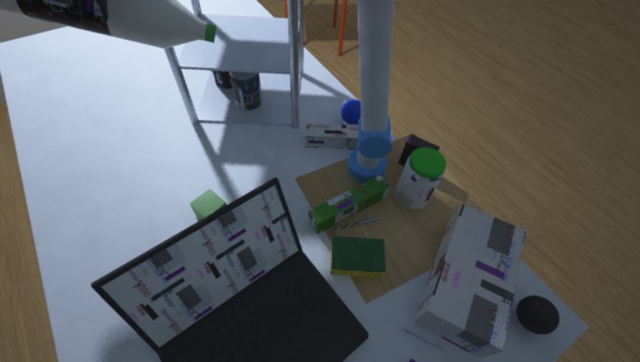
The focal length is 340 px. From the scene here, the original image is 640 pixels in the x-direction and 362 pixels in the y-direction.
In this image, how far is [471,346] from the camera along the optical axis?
0.584m

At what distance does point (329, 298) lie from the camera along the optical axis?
0.642 meters

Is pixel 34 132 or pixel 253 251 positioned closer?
pixel 253 251

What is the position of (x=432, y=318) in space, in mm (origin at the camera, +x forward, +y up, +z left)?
(578, -234, -190)

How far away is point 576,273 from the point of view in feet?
5.344

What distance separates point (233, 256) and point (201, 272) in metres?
0.058

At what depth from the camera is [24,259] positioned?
1557mm

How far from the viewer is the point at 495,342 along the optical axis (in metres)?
0.540

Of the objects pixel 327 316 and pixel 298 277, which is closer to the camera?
pixel 327 316

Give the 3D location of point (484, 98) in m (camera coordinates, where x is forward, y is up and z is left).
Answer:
(2.338, 0.567, -1.132)

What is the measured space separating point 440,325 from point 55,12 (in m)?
0.782

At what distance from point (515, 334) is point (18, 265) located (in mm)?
1954

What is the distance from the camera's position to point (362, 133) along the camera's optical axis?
710 millimetres

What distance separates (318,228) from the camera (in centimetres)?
71.1

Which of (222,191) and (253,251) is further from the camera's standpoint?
(222,191)

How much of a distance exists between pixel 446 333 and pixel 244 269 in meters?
0.375

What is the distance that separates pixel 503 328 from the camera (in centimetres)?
55.3
